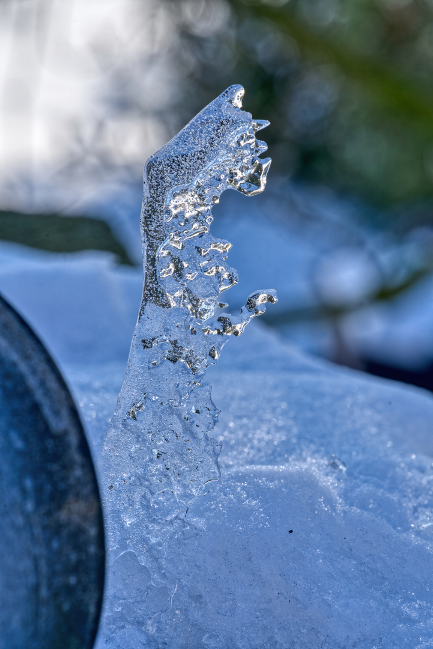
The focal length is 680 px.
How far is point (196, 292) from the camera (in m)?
0.183
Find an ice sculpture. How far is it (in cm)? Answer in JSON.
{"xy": [173, 366], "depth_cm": 18.4}
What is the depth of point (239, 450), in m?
0.203
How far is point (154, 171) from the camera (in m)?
0.175
